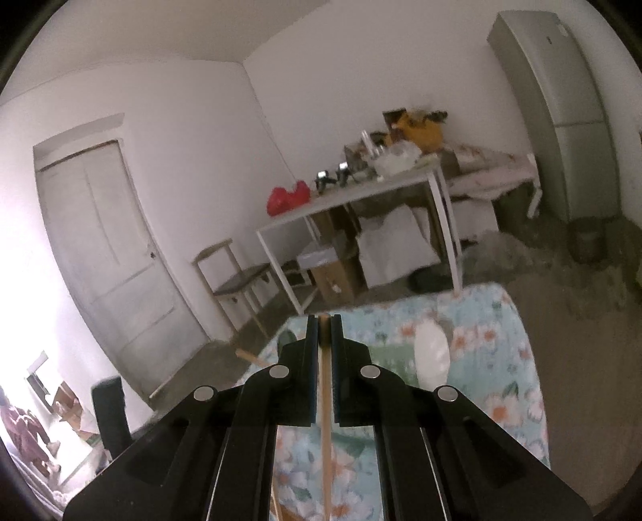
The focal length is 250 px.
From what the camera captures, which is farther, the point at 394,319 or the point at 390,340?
the point at 394,319

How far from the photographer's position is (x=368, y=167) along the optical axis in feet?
4.324

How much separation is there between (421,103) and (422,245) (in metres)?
1.260

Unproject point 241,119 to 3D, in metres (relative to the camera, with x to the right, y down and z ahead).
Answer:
(-0.919, -1.521, 2.177)

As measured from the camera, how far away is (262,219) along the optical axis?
2.275 m

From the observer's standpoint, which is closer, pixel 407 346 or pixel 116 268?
pixel 407 346

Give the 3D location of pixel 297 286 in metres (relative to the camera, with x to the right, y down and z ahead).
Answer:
(-0.278, 0.209, 2.224)

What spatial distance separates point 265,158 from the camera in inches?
95.02

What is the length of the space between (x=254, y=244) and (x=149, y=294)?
3.433 feet

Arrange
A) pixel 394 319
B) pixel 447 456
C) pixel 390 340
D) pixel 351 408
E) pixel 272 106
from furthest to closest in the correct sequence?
pixel 272 106
pixel 394 319
pixel 390 340
pixel 351 408
pixel 447 456

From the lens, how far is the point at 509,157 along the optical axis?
1.508 metres

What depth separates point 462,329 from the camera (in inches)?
14.40

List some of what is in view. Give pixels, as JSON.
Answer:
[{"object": "door", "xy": [108, 240]}, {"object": "pale chopstick", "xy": [326, 408]}]

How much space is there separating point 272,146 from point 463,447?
2886 millimetres

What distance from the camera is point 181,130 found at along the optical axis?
1.645m

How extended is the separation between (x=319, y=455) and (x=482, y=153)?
7.115ft

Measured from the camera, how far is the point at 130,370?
49.12 inches

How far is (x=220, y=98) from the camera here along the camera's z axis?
1.968m
